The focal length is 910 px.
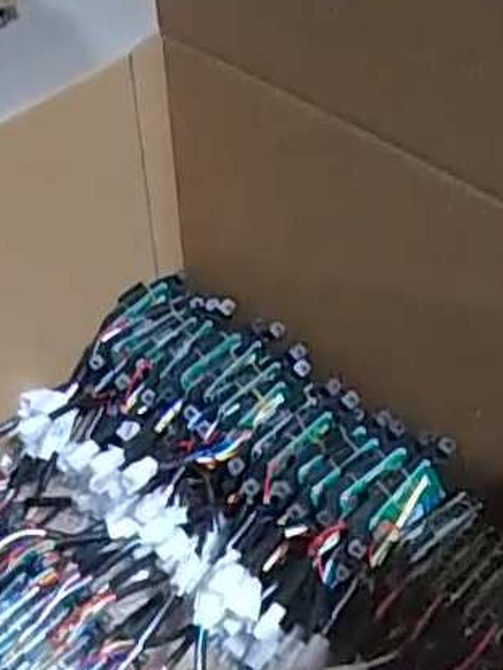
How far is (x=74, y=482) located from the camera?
2.904 feet

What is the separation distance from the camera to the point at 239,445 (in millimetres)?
809

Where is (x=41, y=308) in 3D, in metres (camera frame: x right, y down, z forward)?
(-0.246, -0.031, 1.053)

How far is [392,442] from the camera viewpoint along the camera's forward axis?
0.78 metres

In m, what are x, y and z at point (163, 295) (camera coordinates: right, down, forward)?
(-0.089, -0.040, 0.917)

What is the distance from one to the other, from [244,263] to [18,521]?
33.0cm

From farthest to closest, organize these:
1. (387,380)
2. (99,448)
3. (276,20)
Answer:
(387,380)
(99,448)
(276,20)

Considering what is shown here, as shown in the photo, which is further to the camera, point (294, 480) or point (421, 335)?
point (421, 335)

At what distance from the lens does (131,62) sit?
74.9cm

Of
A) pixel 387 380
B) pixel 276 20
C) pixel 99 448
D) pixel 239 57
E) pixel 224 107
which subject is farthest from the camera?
pixel 387 380

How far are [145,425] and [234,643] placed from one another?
0.21 metres

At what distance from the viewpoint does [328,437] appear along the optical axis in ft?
2.57

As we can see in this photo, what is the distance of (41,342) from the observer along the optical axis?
1084mm

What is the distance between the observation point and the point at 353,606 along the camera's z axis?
741 mm

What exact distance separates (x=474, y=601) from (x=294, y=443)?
0.619 feet

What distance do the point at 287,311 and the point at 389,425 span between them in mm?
193

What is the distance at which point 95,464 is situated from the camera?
2.723 ft

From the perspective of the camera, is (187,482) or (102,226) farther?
(102,226)

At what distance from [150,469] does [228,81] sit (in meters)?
0.33

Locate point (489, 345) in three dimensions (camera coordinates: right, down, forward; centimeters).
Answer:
(21.1, 0.9, 84.2)

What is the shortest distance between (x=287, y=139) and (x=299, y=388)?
0.725ft

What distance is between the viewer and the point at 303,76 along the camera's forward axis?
0.64 meters

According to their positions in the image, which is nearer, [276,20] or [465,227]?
[276,20]
